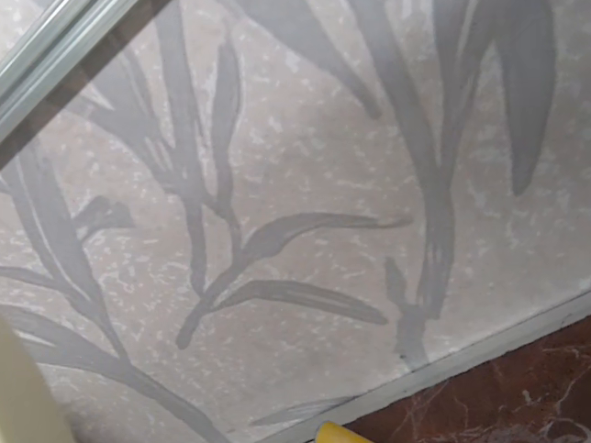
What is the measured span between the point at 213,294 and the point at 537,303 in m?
0.243

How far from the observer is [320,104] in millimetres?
428

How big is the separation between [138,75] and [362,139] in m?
0.157

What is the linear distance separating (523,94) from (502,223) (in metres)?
0.095

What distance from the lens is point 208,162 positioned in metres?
0.442

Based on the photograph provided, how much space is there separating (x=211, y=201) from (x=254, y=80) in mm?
94

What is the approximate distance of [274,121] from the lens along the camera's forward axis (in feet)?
1.411

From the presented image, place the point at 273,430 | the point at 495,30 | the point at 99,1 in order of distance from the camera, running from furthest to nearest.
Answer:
the point at 273,430
the point at 495,30
the point at 99,1

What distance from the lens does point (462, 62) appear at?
426 mm

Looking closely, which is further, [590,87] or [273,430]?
[273,430]

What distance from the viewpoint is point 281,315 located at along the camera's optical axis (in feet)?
1.764

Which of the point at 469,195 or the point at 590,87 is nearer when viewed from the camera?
the point at 590,87

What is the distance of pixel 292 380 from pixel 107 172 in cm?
26.0

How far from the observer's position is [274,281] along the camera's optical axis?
20.29 inches

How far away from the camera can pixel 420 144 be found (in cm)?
45.7

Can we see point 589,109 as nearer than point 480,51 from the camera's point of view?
No

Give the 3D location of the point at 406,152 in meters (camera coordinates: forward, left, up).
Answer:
(0.459, -0.068, 0.043)

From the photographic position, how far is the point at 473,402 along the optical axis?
1.693 feet

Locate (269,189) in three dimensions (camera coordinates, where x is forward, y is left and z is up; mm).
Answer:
(462, 22, 22)

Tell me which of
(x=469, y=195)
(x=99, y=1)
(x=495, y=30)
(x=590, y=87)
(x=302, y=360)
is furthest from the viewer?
(x=302, y=360)

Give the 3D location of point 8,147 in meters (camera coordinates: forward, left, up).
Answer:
(0.407, 0.203, 0.050)

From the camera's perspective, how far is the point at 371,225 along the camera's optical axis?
492mm

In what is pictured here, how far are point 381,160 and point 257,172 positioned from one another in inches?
3.27
